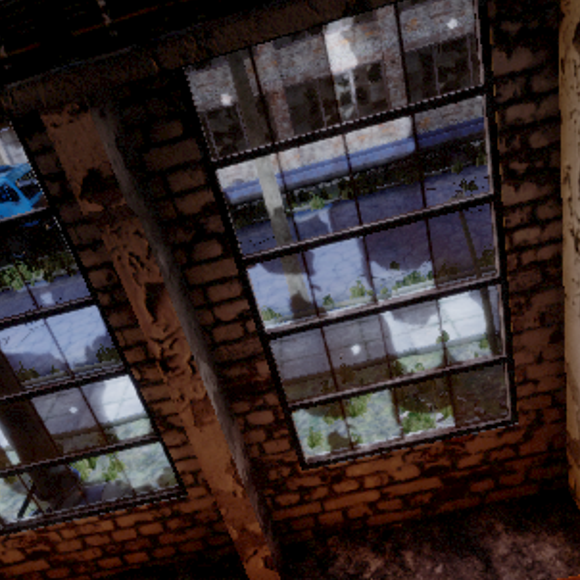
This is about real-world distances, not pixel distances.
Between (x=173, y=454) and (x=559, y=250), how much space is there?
526cm

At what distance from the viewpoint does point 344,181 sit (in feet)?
81.3

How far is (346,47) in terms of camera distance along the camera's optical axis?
2449 centimetres

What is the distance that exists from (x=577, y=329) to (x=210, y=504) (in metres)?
5.17

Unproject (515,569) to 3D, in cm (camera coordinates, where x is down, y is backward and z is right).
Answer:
(355, -739, 285)

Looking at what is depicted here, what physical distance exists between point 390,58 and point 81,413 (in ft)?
57.7

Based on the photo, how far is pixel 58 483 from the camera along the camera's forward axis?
9.28 metres

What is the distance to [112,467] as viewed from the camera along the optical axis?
12013 mm

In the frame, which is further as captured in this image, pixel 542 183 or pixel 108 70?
pixel 542 183

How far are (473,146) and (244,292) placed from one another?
66.9 feet

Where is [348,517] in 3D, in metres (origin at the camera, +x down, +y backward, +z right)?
(3.27, -8.41, 0.83)

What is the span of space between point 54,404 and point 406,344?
8910mm

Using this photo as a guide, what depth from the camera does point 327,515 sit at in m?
8.39

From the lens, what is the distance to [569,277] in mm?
6878

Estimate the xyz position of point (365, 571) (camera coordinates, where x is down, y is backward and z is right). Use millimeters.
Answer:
(3801, -7834, 1019)

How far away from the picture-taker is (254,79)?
2479cm

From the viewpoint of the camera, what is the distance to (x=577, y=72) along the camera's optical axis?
5830 mm

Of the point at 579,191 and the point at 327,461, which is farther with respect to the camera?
the point at 327,461

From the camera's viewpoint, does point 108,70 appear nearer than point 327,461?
Yes

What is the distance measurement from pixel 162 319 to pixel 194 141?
1.79 meters

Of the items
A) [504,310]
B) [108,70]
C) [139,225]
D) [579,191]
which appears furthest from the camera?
[504,310]

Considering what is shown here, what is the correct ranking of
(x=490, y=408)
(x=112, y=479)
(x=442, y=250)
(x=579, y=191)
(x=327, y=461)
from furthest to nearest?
(x=442, y=250) → (x=112, y=479) → (x=490, y=408) → (x=327, y=461) → (x=579, y=191)

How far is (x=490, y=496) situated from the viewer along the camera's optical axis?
8.34 m
